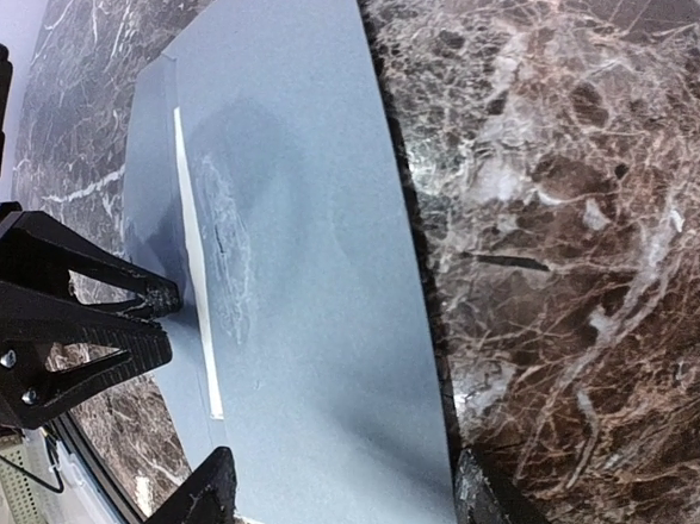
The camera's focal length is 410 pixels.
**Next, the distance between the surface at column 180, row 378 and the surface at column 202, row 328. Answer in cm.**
3.4 centimeters.

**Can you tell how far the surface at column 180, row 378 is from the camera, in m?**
0.168 meters.

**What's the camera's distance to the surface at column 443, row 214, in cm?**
9.8 centimeters.

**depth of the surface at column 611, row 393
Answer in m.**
0.075 meters.

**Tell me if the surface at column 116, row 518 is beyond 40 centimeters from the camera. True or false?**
False.

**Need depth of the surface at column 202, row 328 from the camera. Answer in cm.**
15.4 centimeters.

